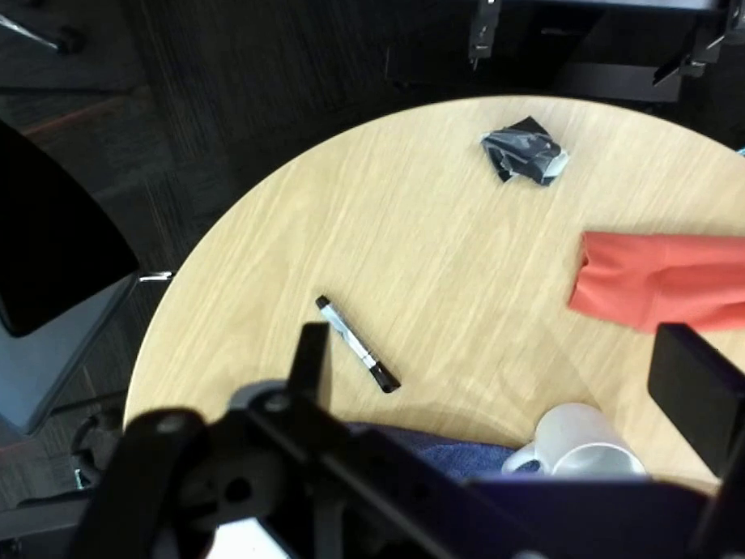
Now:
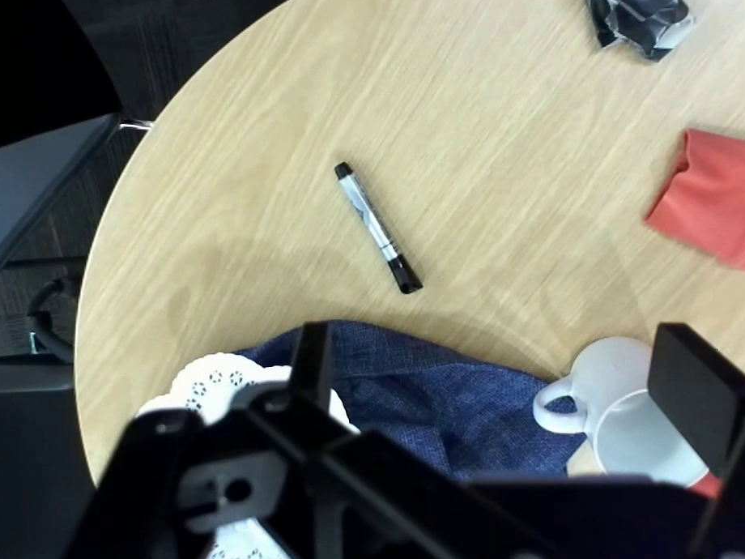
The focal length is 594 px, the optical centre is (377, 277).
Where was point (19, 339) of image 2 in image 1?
[62, 477]
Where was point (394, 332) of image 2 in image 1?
[385, 426]
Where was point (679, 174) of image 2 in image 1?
[584, 267]
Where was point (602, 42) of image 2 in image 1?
[503, 178]
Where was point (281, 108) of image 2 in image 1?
[267, 261]
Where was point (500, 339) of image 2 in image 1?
[472, 419]
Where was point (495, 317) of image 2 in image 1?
[465, 401]
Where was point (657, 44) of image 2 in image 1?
[545, 174]
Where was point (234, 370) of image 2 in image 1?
hidden
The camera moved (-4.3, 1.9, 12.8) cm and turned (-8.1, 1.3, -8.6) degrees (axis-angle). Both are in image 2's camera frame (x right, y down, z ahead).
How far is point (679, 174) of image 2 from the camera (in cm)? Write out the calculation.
Match in image 1: (584, 267)
Lens distortion: small
Without the rotation = (584, 267) rotated by (8.1, -1.3, 8.6) degrees = (576, 213)
Parallax in x = 576 - 679 = -103 px
Pixels from centre = 576 - 377 = 199 px
Depth = (focal length * move right - pixels from centre * move ahead) / parallax = (594 * (-4.3) - 199 * 12.8) / (-103) = (-2554.2 - 2547.2) / (-103) = -5101.4 / (-103) = 49.5 cm
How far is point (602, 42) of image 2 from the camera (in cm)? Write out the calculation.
Match in image 1: (503, 178)
Lens distortion: small
Without the rotation = (503, 178) rotated by (8.1, -1.3, 8.6) degrees = (513, 110)
Parallax in x = 513 - 602 = -89 px
Pixels from centre = 513 - 377 = 136 px
Depth = (focal length * move right - pixels from centre * move ahead) / parallax = (594 * (-4.3) - 136 * 12.8) / (-89) = (-2554.2 - 1740.8) / (-89) = -4295 / (-89) = 48.3 cm
